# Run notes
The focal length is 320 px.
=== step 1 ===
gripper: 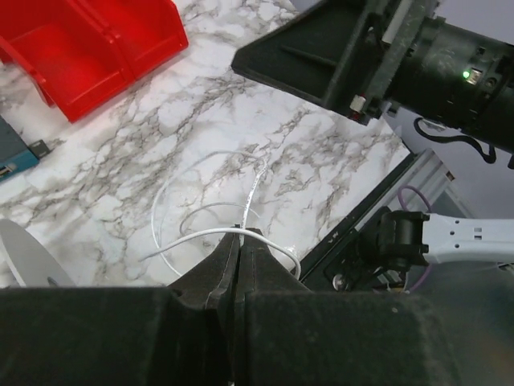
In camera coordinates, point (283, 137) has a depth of 60 cm.
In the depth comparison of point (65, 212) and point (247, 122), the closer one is point (65, 212).
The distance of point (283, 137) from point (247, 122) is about 8 cm.
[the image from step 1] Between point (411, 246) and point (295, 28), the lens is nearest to point (295, 28).
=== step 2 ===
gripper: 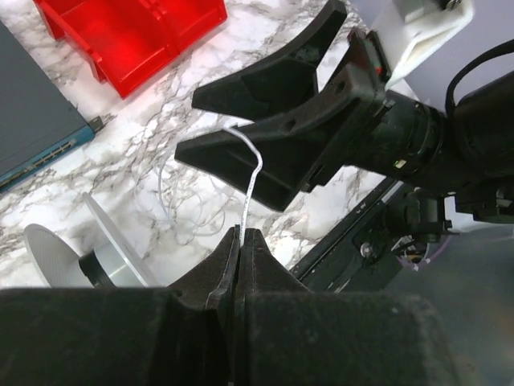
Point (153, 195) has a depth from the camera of 50 cm.
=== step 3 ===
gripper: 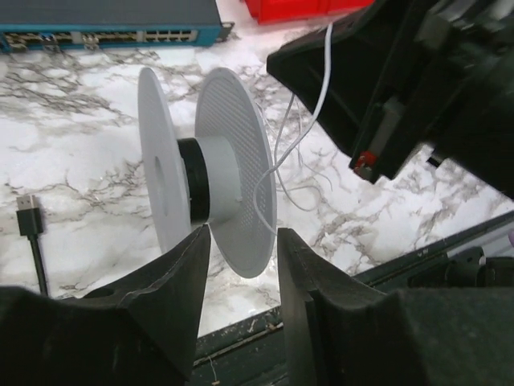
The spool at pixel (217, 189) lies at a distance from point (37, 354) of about 23 cm.
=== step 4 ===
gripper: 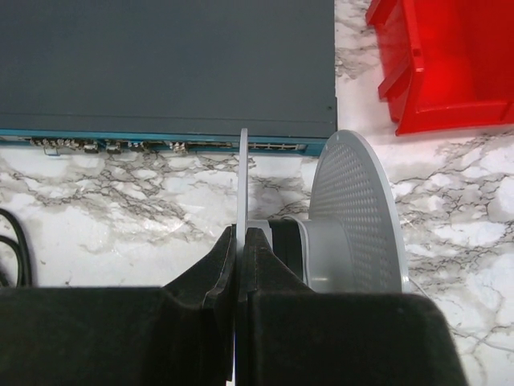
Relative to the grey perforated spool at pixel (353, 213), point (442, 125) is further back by 13 cm.
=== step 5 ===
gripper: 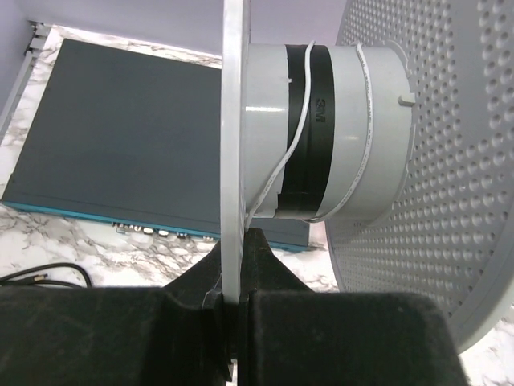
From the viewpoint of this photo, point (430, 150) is 10 cm away.
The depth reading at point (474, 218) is 8 cm.
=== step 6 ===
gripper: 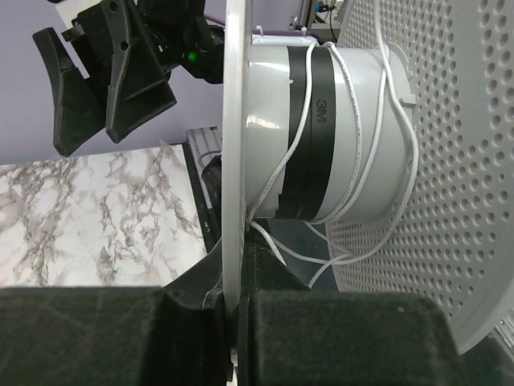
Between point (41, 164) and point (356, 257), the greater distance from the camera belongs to point (41, 164).
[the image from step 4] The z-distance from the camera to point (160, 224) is 32 cm.
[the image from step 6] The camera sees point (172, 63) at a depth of 38 cm.
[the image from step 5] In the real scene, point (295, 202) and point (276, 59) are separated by 6 cm, point to point.
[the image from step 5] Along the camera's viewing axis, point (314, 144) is 12 cm out.
